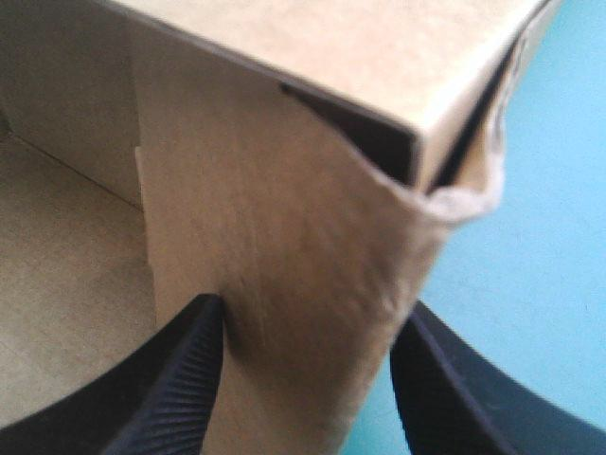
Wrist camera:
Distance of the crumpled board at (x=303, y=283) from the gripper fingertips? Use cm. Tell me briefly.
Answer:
From the fingertips, the distance to the crumpled board at (x=303, y=283) comes to 3.3 cm.
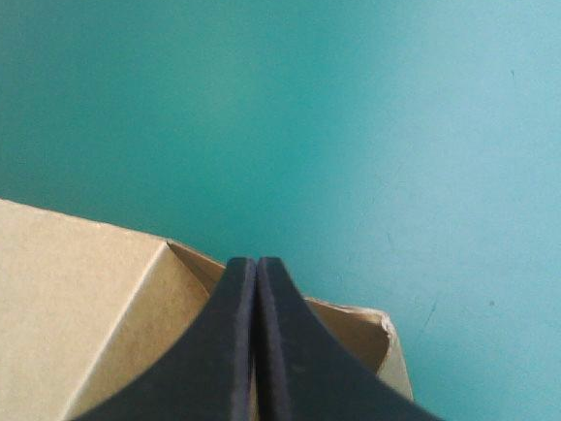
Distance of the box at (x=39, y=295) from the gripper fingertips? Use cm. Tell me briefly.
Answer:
From the fingertips, the distance to the box at (x=39, y=295) comes to 13.7 cm.
